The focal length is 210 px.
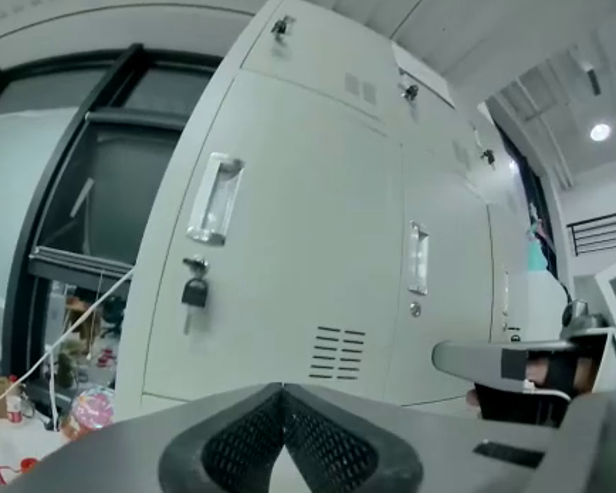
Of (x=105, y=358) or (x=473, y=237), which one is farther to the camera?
(x=105, y=358)

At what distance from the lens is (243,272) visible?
212 millimetres

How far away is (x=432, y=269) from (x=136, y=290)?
392 mm

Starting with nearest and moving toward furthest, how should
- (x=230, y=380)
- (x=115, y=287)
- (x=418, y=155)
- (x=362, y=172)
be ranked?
(x=230, y=380)
(x=362, y=172)
(x=418, y=155)
(x=115, y=287)

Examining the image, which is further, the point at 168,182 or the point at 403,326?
the point at 403,326

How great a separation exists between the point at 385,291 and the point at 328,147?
0.21m

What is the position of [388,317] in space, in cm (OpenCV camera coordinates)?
(10.7, 9.1, 26.6)

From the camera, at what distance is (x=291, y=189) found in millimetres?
255

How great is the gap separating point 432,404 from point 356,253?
0.28 m

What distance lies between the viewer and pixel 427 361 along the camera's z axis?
0.28 meters

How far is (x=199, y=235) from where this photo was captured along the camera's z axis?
0.666ft

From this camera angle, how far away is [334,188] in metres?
0.28

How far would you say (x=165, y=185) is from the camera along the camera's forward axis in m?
0.20

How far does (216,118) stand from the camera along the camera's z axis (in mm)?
242

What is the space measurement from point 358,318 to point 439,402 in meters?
0.23

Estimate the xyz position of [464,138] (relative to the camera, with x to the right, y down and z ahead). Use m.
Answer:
(0.413, -0.294, 0.492)

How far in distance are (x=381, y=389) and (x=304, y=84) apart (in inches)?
18.19

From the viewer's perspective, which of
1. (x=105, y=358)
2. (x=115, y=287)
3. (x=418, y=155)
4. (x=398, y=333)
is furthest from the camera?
(x=105, y=358)

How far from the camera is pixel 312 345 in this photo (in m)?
0.22

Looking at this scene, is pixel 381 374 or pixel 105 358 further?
pixel 105 358

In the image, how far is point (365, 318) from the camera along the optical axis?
0.827 feet

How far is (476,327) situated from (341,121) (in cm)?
43.3

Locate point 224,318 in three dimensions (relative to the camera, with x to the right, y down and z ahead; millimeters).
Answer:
(-82, 71, 193)
